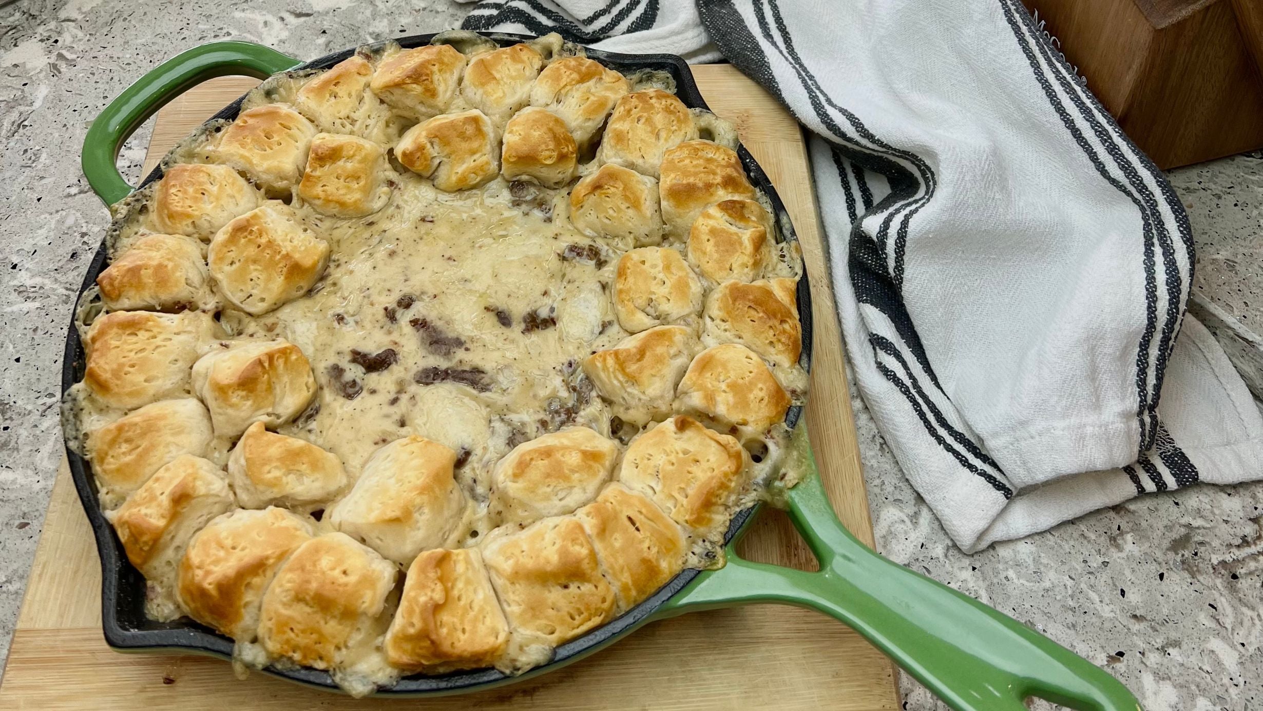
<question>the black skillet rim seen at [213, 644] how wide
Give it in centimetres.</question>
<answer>26.3</answer>
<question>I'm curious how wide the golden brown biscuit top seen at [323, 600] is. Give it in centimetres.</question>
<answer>4.6</answer>
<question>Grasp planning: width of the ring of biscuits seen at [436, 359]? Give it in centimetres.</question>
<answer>26.8</answer>
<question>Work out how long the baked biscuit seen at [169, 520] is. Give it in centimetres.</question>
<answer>5.2</answer>
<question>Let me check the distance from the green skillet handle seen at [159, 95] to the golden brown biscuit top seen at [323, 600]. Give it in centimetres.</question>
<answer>26.4</answer>
